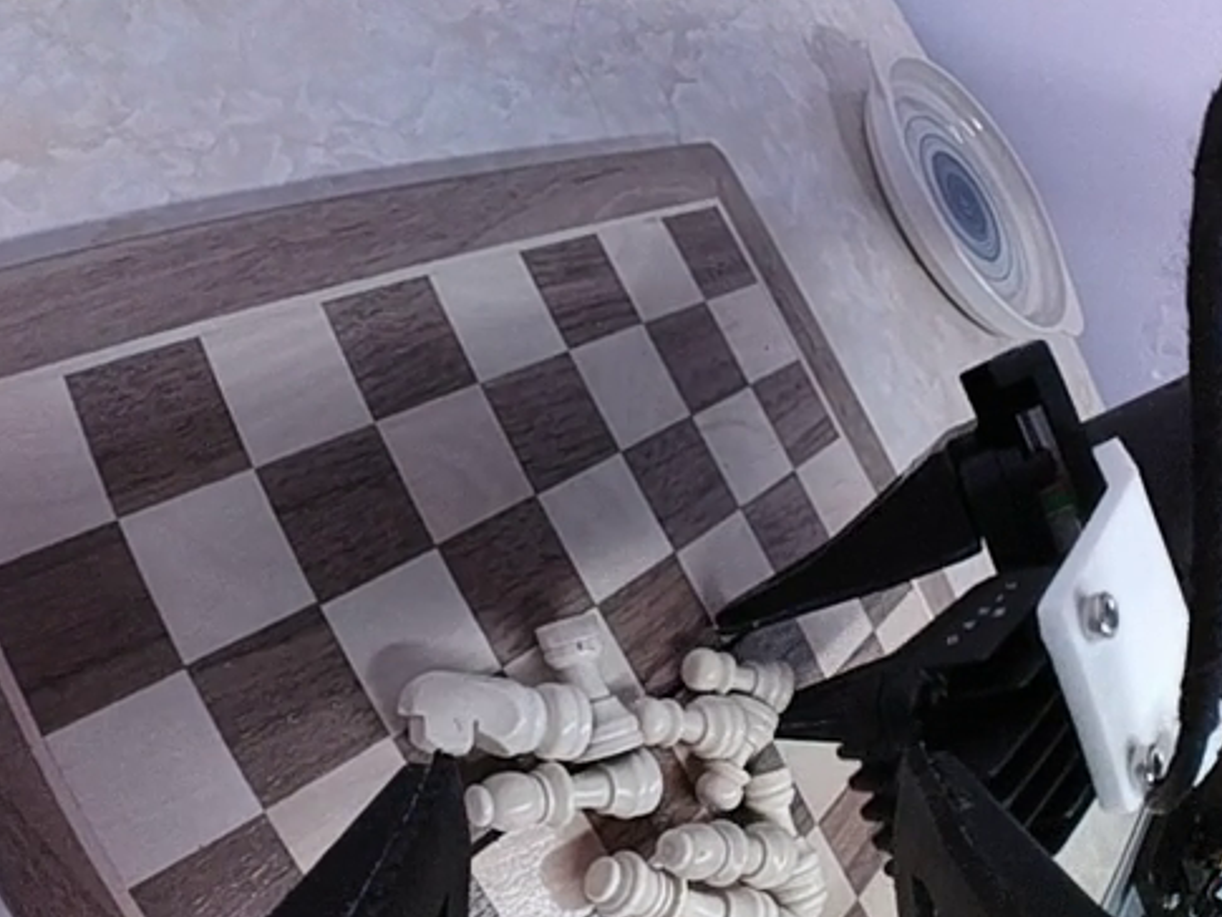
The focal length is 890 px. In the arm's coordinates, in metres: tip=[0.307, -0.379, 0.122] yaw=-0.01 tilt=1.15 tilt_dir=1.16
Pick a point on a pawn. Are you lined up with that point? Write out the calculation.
Pawn: pixel (719, 673)
Where the gripper would land if lowered straight down: (381, 811)
Offset right in the image ~ 0.083 m
Offset up in the image ~ 0.039 m
Image right, in the arm's axes = (cos(yaw), sin(yaw)) = (cos(-0.01), sin(-0.01)) = (1.000, -0.010)
Image up, in the arm's axes = (-sin(yaw), cos(yaw)) = (0.010, 1.000)
Move = offset right * image right + offset up * image up = 0.083 * (1.000, -0.010) + 0.039 * (0.010, 1.000) = (0.083, 0.038) m
New position = tip + move = (0.307, -0.379) + (0.083, 0.038) = (0.390, -0.341) m
Length of the move = sqrt(0.083**2 + 0.038**2) = 0.091 m
Lined up (within 0.02 m)? 0.091 >= 0.02, so no
